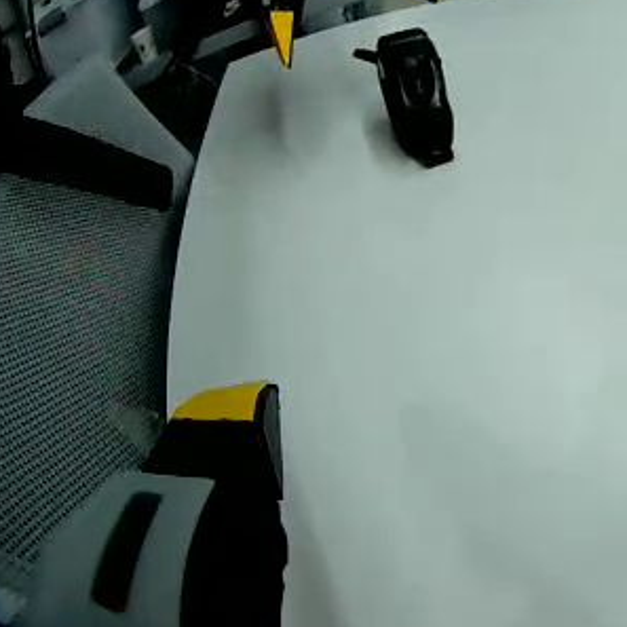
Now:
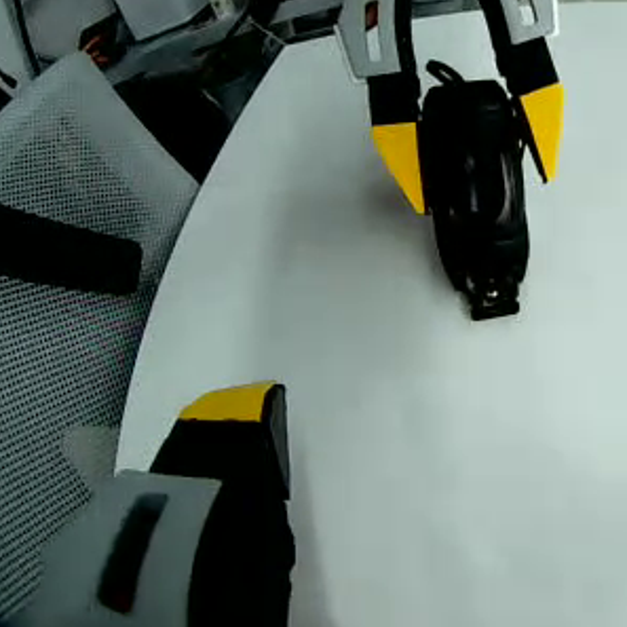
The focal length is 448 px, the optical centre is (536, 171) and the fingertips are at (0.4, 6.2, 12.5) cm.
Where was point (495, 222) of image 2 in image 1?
[431, 104]
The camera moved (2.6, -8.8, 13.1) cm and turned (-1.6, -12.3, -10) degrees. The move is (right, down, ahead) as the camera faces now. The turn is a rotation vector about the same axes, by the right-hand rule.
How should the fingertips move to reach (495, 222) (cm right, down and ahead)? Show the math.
Match in image 1: (431, 104)
Lens distortion: small
With the camera's turn undone = (431, 104) rotated by (1.6, 12.3, 10) degrees = (542, 84)
Parallax in y = 84 - 222 = -138 px
Pixels from centre = 84 - 171 = -87 px
Depth = (focal length × move down - pixels from centre × move ahead) / parallax = (448 × (-8.8) - (-87) × 13.1) / (-138) = (-3942.4 - (-1139.7)) / (-138) = -2802.7 / (-138) = 20.3 cm
Right of the camera = (x - centre x) × depth / focal length = (495 - 536) × 20.3 / 448 = -1.9 cm
Down from the camera = (y - centre y) × depth / focal length = (222 - 171) × 20.3 / 448 = 2.3 cm
From the fingertips = (right, down, depth) - fingertips = (-1.9, 2.3, 20.3) - (0.4, 6.2, 12.5) = (-2.3, -3.9, 7.8) cm
Between the fingers? no
